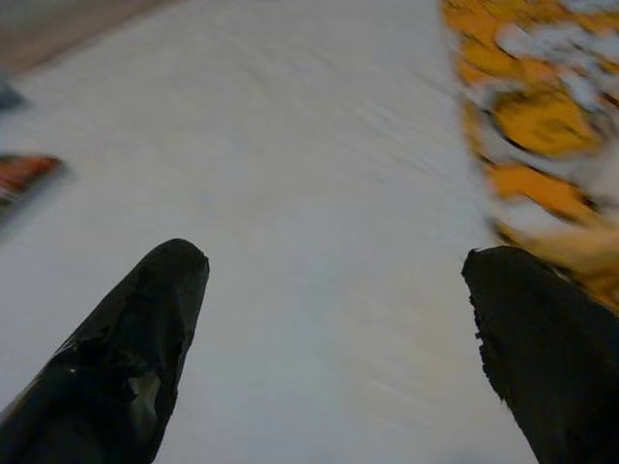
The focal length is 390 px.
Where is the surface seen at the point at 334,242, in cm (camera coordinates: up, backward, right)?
(-1.4, -37.3, 2.0)

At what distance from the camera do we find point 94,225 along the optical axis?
40.3cm

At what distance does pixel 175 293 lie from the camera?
0.080 metres

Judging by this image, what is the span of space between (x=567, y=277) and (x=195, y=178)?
0.383 m

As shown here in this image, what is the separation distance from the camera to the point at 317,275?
346 mm

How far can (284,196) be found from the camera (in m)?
0.426

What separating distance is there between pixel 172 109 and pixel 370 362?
1.577ft

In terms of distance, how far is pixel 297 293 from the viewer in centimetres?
33.3

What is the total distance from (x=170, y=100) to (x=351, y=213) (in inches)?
15.15

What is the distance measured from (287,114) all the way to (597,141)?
379 millimetres

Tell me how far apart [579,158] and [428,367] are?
30.2cm

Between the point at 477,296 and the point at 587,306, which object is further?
the point at 477,296

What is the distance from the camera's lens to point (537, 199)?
0.385 metres

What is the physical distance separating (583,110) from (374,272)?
36.3 centimetres

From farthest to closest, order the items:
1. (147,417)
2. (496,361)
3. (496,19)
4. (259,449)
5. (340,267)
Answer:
(496,19) > (340,267) > (259,449) > (496,361) > (147,417)

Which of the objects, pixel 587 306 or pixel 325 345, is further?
pixel 325 345

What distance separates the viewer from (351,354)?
0.959 ft

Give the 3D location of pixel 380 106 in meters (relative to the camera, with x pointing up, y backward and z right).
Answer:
(0.175, -0.563, 0.097)

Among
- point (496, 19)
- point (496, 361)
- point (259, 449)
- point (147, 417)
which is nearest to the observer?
point (147, 417)

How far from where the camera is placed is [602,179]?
0.384m

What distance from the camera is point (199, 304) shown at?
95mm

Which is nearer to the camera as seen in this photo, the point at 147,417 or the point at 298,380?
the point at 147,417

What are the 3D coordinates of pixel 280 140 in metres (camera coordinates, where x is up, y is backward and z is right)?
(0.114, -0.511, -0.042)
